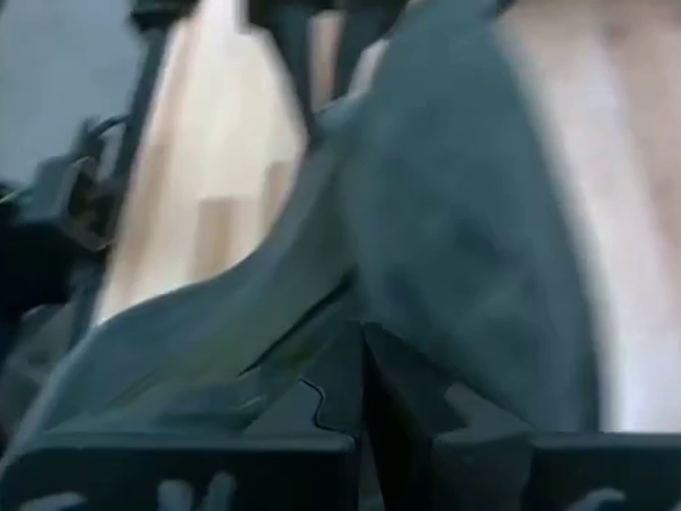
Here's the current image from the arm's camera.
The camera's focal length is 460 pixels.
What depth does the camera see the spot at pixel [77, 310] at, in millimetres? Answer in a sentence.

The estimated depth of the spot at pixel [77, 310] from the camera is 276 millimetres.

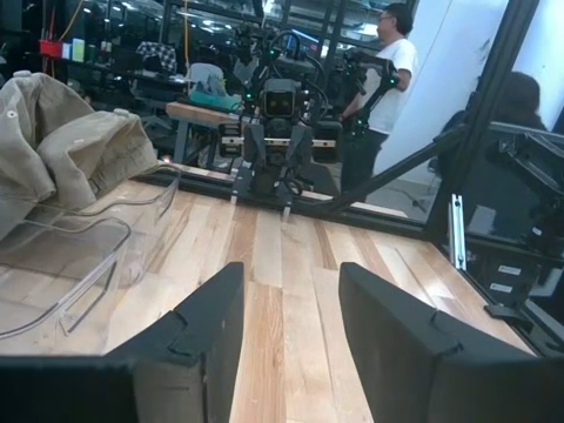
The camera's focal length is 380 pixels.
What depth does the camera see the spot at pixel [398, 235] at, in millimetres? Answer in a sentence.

The estimated depth of the spot at pixel [398, 235] from the camera is 804 millimetres.

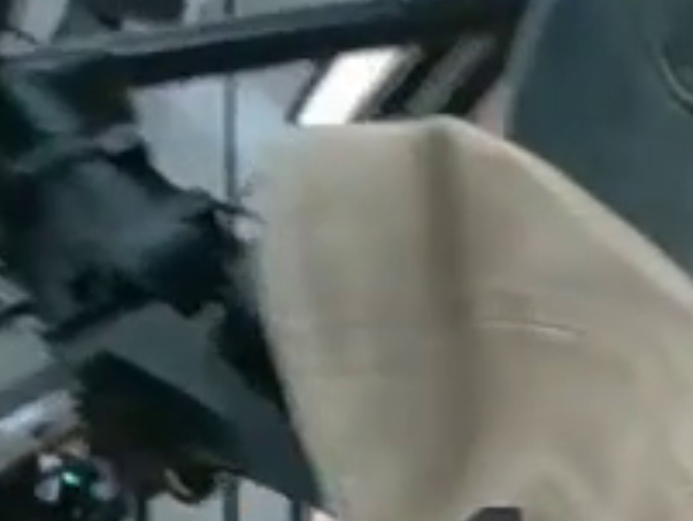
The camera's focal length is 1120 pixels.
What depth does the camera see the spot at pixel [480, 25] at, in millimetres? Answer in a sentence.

The estimated depth of the spot at pixel [480, 25] from the camera is 560 millimetres.

